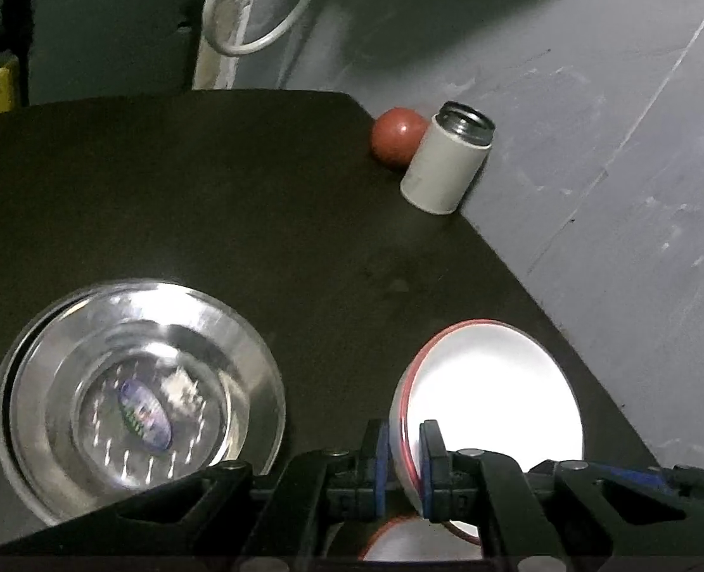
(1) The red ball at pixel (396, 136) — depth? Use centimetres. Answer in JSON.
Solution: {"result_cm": 50.3}
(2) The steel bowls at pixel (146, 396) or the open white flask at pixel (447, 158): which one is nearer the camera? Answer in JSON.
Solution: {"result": "steel bowls"}
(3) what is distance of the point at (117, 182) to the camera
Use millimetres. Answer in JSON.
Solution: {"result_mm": 391}
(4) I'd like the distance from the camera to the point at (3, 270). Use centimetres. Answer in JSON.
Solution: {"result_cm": 29.0}
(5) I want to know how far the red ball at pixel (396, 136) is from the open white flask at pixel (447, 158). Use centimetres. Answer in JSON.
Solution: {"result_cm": 7.5}
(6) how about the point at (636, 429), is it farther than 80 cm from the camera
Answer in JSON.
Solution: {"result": false}
